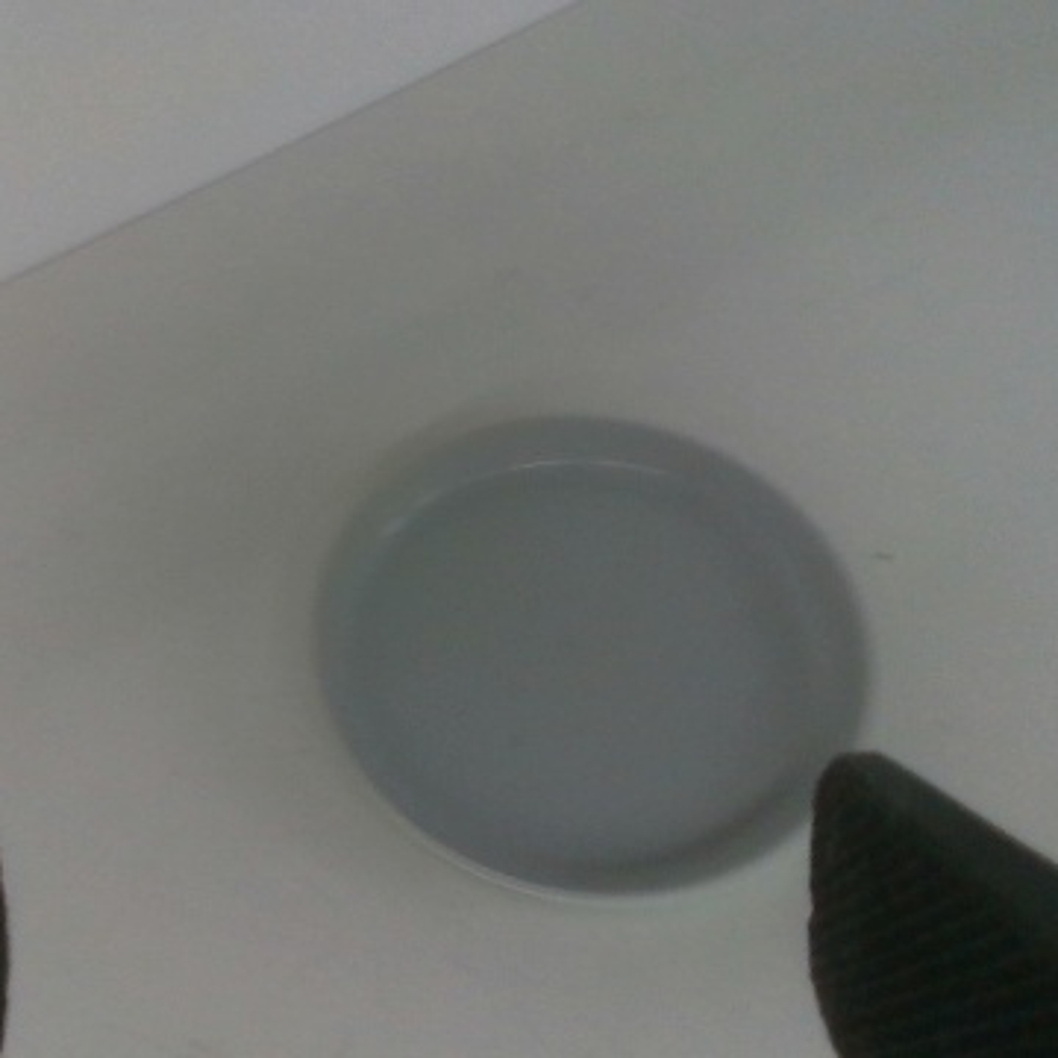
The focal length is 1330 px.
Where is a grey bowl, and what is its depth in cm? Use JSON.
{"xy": [595, 645], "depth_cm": 50.0}
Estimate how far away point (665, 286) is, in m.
0.63
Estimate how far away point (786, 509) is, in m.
0.52
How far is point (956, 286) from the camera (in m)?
0.62
